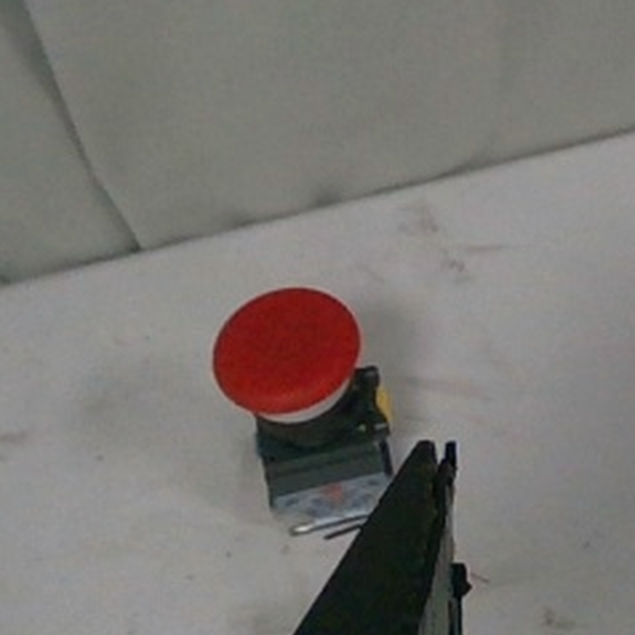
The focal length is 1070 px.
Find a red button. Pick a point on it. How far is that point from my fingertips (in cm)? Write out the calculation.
Where the fingertips would meet: at (554, 459), depth ≈ 10.0 cm
Red button: at (289, 342), depth ≈ 27.0 cm
Ahead = object depth − fingertip depth = 27.0 − 10.0 = 17.0 cm
Right of the fingertips ≈ -5.4 cm
Down from the fingertips ≈ 0.8 cm
Total distance = √(ahead² + right² + down²) = √(17.0² + (-5.4)² + 0.8²) = 17.9 cm
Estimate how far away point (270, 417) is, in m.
0.265
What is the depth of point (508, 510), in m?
0.314
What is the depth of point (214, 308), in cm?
37.0
